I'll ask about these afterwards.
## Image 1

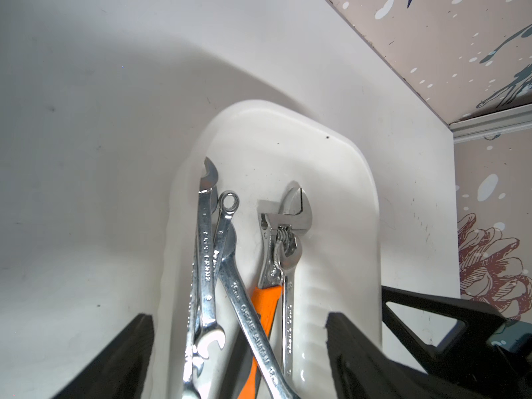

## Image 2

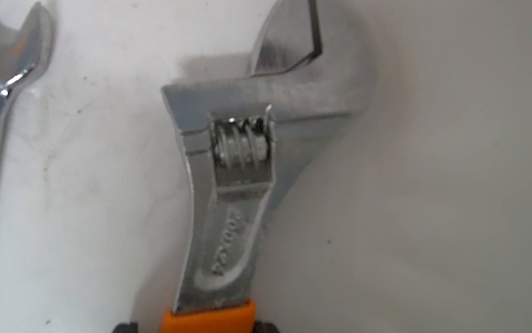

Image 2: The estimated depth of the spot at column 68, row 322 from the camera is 9.0 centimetres.
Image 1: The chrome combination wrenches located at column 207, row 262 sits 15.4 centimetres from the camera.
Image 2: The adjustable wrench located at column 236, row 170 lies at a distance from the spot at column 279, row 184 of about 1.2 centimetres.
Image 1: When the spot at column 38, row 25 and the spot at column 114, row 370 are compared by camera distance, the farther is the spot at column 38, row 25.
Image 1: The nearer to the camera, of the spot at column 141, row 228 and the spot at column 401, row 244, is the spot at column 141, row 228.
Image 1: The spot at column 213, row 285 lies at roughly 15.6 centimetres from the camera.
